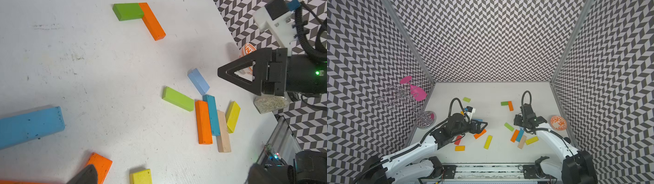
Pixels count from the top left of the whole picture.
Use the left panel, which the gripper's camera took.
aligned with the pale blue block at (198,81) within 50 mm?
nope
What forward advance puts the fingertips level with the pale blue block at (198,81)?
28.4 cm or so.
